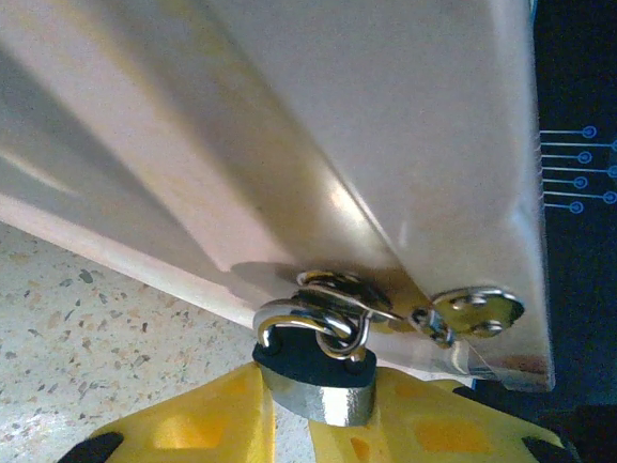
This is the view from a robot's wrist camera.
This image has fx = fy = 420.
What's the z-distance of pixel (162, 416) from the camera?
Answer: Seen from the camera, pixel (162, 416) lies at a depth of 6.9 cm.
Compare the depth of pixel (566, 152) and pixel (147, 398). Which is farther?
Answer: Between pixel (566, 152) and pixel (147, 398), the one lying at greater depth is pixel (566, 152).
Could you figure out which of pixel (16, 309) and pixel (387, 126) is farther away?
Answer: Of pixel (16, 309) and pixel (387, 126), the one farther from the camera is pixel (16, 309).
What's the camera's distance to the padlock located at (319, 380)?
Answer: In this image, the depth of the padlock located at (319, 380) is roughly 7.9 cm.
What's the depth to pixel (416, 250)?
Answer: From where the picture was taken, pixel (416, 250) is about 6.1 cm away.
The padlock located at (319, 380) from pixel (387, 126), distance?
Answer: The distance separating the padlock located at (319, 380) and pixel (387, 126) is roughly 5.3 cm.
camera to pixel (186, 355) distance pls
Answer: Along the camera's viewing axis, pixel (186, 355) is 16.4 cm out.
